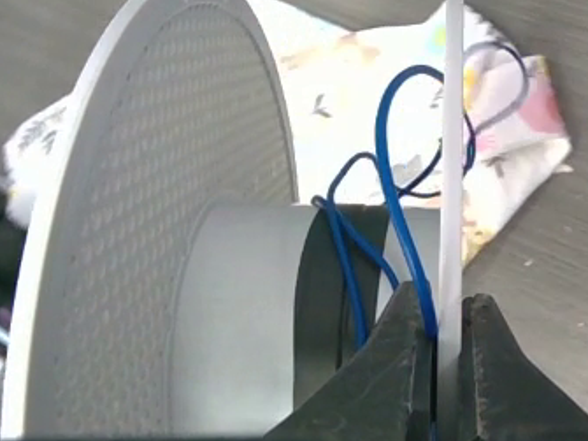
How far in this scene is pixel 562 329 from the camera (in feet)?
1.48

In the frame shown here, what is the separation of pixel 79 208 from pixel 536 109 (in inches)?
13.71

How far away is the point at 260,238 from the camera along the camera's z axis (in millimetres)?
181

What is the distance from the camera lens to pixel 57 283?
13.0 centimetres

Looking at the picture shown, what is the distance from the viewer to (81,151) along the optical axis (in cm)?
13.7

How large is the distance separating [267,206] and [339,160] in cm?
31.4

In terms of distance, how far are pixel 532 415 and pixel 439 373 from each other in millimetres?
21

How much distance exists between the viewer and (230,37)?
0.663ft

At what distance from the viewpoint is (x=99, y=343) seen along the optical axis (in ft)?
0.47

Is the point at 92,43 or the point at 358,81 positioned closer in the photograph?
the point at 358,81

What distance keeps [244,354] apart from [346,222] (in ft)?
0.12

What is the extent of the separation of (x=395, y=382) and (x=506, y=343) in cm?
2.1

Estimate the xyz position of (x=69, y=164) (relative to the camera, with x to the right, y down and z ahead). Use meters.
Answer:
(-0.035, -0.009, 0.133)

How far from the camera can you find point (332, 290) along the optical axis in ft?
0.57

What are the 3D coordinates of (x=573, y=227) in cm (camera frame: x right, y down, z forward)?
(17.1, 0.5, 44.5)

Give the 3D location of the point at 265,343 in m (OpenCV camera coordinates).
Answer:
(-0.005, 0.027, 0.170)

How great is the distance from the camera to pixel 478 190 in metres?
0.45

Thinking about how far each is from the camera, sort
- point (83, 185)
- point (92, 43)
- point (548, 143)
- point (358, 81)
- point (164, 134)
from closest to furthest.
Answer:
point (83, 185) → point (164, 134) → point (548, 143) → point (358, 81) → point (92, 43)

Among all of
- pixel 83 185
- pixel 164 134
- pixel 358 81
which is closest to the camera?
pixel 83 185

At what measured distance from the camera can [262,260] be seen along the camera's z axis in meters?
0.18

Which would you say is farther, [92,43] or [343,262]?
[92,43]

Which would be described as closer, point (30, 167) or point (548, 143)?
point (548, 143)

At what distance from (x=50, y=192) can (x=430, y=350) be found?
0.07 meters
